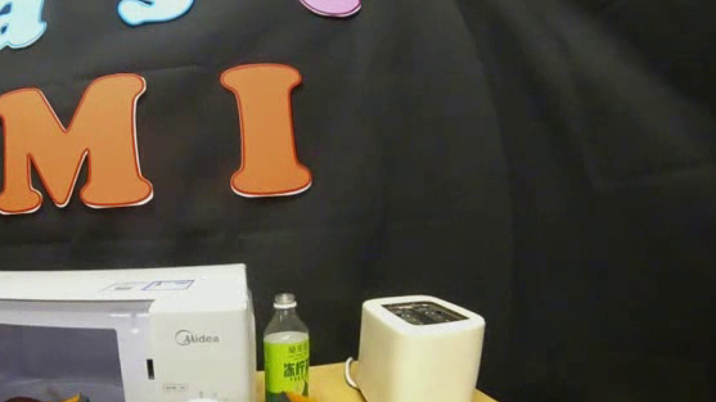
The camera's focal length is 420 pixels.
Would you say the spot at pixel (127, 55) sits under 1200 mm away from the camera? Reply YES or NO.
YES
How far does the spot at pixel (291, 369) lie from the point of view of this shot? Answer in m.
Around 0.499 m
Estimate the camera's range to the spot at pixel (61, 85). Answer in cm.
Around 63.6 cm
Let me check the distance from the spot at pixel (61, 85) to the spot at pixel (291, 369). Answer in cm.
Around 74.6 cm
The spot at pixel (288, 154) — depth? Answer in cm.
Around 77.1 cm
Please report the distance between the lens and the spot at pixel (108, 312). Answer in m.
Around 0.288 m
